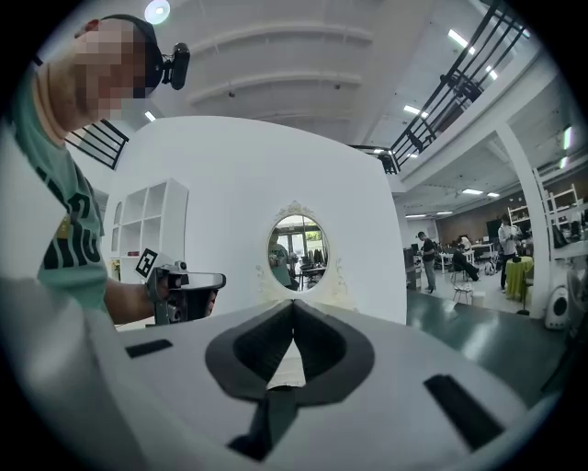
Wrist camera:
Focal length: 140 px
Prompt: Compute the depth of the point at 286,236 in camera coordinates. Tell me briefly.
Response: Along the camera's viewing axis, the point at 286,236 is 106.1cm out.

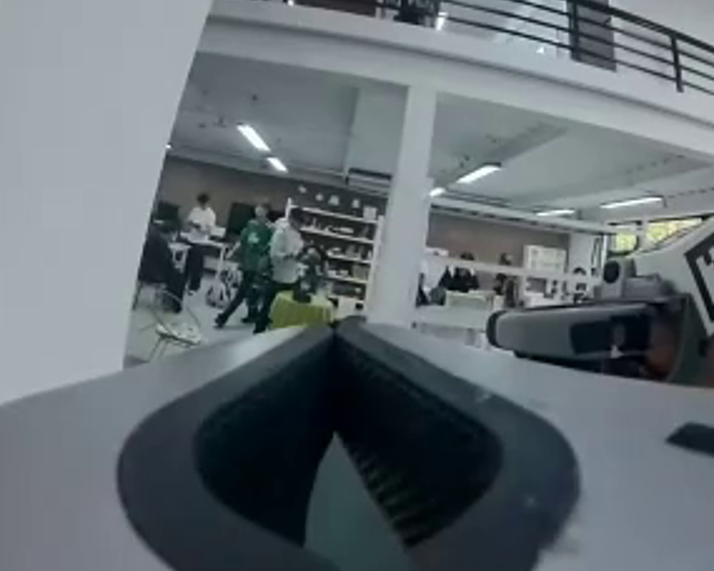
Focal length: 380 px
Prompt: Compute the depth of the point at 216,296 in camera coordinates. Tell me briefly.
Response: Along the camera's viewing axis, the point at 216,296 is 509.4cm out.

